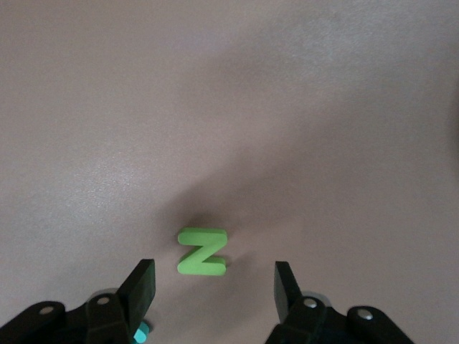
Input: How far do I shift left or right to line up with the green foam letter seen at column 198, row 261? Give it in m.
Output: 0.012m left
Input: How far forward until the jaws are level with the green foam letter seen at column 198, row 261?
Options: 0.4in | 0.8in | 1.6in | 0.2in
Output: 0.8in
